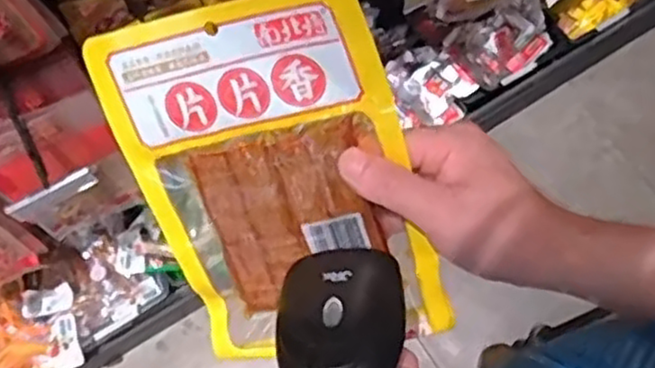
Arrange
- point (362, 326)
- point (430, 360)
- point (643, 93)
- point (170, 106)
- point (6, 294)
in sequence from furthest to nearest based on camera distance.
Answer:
point (643, 93), point (430, 360), point (6, 294), point (170, 106), point (362, 326)

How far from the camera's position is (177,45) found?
386 millimetres

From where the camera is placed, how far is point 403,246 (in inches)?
16.72

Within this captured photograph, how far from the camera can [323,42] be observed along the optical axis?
0.366 m

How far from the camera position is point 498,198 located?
1.197ft

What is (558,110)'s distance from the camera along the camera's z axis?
1.577 meters

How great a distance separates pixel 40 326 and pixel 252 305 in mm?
889

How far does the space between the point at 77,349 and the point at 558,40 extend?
1.073m

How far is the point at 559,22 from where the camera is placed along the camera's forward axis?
57.21 inches

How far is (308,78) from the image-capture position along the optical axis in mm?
381

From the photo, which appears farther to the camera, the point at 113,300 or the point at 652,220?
the point at 652,220

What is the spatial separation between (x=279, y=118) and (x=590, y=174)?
1309mm

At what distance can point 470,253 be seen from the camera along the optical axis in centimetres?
37.2

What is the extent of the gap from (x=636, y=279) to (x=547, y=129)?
4.165 ft

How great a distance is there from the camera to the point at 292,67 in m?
0.380

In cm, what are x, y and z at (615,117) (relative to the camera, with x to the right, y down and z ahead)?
(64.2, -14.7, 158.6)

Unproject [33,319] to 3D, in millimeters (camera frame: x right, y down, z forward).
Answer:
(-492, 227, 1231)

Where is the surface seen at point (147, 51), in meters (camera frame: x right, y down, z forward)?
(-0.098, -0.072, 0.393)

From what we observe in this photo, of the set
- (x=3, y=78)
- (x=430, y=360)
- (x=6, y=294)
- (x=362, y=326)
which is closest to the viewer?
(x=362, y=326)

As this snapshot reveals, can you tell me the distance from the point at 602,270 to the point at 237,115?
210 millimetres

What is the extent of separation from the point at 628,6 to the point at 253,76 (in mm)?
1322

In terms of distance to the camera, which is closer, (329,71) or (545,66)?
(329,71)

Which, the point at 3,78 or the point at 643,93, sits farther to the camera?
the point at 643,93
